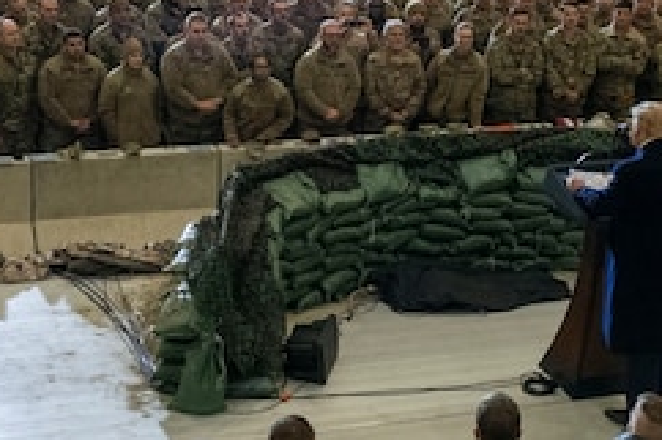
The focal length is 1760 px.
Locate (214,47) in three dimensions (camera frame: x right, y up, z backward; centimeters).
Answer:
(-83, 123, -1249)

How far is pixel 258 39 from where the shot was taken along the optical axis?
1299 cm

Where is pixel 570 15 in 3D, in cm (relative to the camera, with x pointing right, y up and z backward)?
(180, 155, -1344)

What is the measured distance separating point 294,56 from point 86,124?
1.81m

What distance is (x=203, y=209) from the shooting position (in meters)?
12.1

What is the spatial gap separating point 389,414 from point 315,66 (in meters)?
3.93

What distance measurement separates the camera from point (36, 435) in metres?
8.87

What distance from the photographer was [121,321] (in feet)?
34.0

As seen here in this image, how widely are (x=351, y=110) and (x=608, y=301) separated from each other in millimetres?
4215

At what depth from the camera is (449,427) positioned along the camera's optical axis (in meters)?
9.22

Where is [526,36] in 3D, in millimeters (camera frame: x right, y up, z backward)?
(1469, 1381, -13391)

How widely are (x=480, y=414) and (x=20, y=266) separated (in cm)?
544

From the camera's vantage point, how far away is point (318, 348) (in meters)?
9.62

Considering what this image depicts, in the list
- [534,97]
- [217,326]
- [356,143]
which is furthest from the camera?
[534,97]

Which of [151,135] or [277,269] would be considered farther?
[151,135]

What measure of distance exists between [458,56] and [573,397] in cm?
404

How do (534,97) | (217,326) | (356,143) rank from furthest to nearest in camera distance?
(534,97) → (356,143) → (217,326)

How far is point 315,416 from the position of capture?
9254 mm

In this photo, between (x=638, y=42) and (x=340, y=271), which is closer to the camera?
(x=340, y=271)

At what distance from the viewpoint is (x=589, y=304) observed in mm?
9423

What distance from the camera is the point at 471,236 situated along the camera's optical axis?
36.5 ft

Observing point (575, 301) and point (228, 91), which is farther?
point (228, 91)

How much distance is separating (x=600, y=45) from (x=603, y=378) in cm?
465
